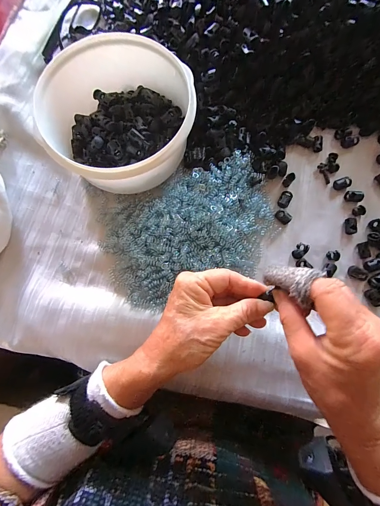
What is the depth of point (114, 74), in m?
0.254
